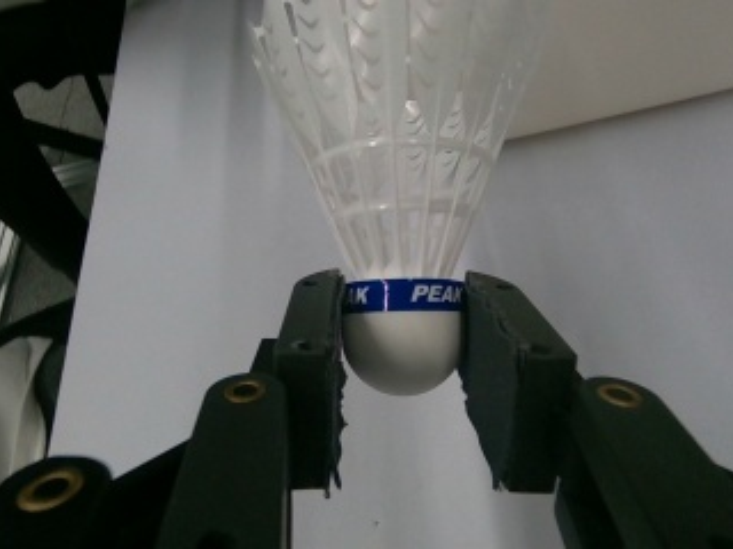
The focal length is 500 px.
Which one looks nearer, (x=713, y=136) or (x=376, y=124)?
(x=376, y=124)

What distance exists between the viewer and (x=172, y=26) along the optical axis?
12.43 inches

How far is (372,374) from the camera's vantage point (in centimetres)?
9.5

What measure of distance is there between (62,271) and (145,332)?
0.38 m

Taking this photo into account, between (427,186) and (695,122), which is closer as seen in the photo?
(427,186)

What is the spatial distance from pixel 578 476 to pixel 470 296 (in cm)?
3.5

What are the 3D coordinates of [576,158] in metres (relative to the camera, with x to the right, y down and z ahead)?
(0.085, -0.047, 0.205)

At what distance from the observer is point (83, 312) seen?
0.737 feet

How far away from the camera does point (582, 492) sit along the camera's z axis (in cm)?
6.8

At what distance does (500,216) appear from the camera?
20.0cm

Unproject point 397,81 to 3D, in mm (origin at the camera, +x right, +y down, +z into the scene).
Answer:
(5, -33, 84)

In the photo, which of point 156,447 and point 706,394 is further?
point 156,447

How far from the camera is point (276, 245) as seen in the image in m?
0.22

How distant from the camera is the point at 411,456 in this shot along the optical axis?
0.540 ft

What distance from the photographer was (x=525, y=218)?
197mm

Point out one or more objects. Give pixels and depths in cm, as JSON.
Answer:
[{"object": "shuttlecock", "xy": [402, 172], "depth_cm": 8.9}]

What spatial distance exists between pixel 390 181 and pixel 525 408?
0.04 metres
